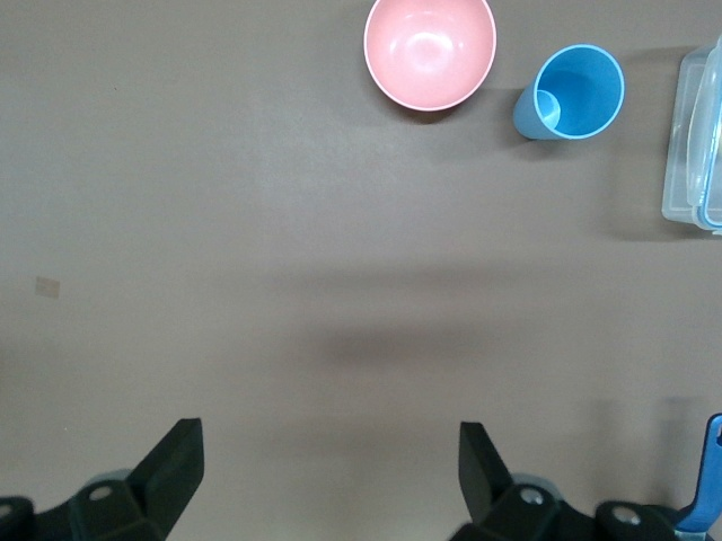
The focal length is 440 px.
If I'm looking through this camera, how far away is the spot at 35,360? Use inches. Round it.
The depth of the spot at 35,360 is 22 inches.
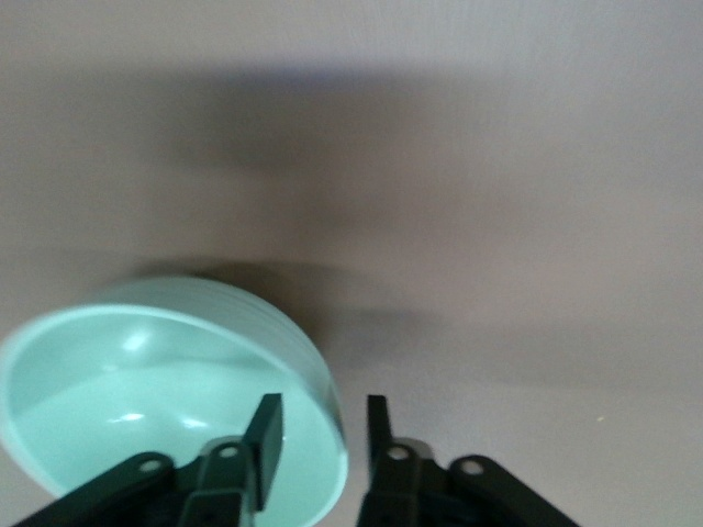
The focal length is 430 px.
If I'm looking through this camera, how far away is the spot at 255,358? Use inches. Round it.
The depth of the spot at 255,358 is 8 inches.
